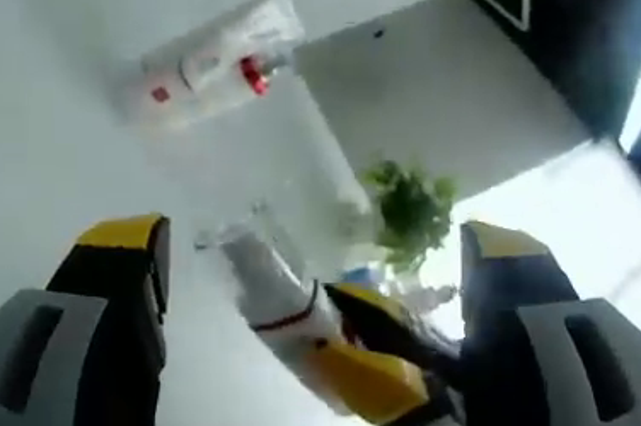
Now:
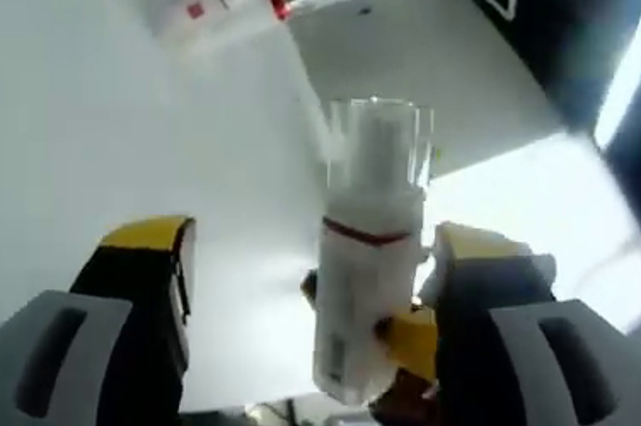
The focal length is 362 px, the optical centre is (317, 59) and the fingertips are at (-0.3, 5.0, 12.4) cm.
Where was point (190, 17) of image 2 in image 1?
[155, 101]
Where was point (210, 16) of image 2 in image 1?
[176, 99]
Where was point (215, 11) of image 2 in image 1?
[180, 94]
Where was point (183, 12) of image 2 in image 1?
[148, 96]
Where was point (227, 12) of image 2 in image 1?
[193, 95]
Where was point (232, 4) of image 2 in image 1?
[198, 86]
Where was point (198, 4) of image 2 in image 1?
[162, 88]
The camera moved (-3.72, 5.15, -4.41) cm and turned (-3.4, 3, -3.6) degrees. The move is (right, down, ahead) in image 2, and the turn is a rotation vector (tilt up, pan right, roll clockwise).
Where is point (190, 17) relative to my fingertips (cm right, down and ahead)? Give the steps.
Match in image 1: (155, 101)
Lens distortion: too large to triangulate
Estimated depth ~ 33.8 cm
Right of the camera ~ -12.5 cm
Down from the camera ~ -4.1 cm
Offset = (right, down, depth) - fingertips = (-12.5, -4.1, 33.8) - (-0.3, 5.0, 12.4) = (-12.2, -9.1, 21.4) cm
Would closing now pinch that exact spot? no
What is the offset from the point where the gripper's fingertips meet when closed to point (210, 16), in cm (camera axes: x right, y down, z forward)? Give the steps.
Match in image 1: (176, 99)
Lens distortion: too large to triangulate
Estimated depth ~ 34.2 cm
Right of the camera ~ -10.5 cm
Down from the camera ~ -4.3 cm
Offset = (right, down, depth) - fingertips = (-10.5, -4.3, 34.2) - (-0.3, 5.0, 12.4) = (-10.2, -9.3, 21.8) cm
Would closing now pinch that exact spot? no
